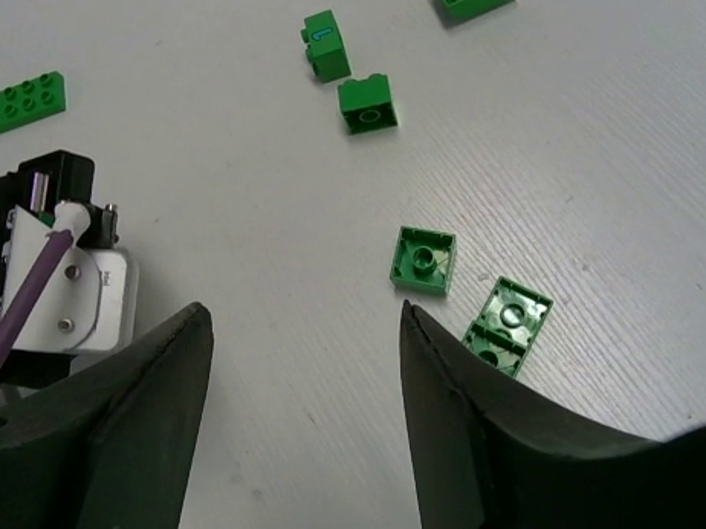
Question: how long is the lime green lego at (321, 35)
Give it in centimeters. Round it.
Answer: Approximately 4 centimeters.

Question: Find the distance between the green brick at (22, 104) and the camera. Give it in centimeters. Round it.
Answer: Approximately 46 centimeters.

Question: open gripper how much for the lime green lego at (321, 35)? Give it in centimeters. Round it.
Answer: Approximately 2 centimeters.

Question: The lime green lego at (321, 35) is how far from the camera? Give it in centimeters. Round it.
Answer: Approximately 38 centimeters.

